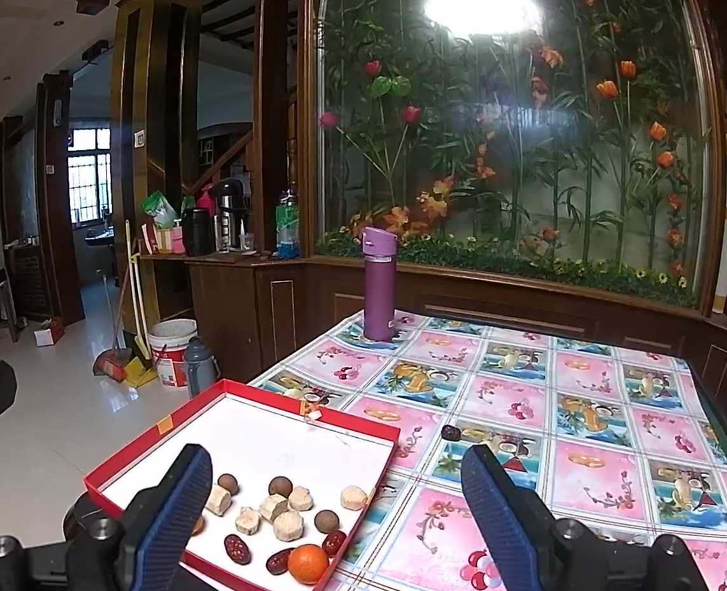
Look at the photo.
The depth of the spot at pixel <537, 247> is 5 feet.
The spot at pixel <266, 506> sits 1 foot from the camera.
Out of the spot at pixel <413, 115> and the spot at pixel <74, 273>, closest to the camera is the spot at pixel <413, 115>.
Taking depth into account, the spot at pixel <74, 273> and the spot at pixel <266, 506> are 13 feet apart.
Out of the spot at pixel <488, 187> and the spot at pixel <133, 166>, closest to the camera is the spot at pixel <488, 187>.
The z-distance from the camera to the spot at pixel <617, 140> is 4 feet.
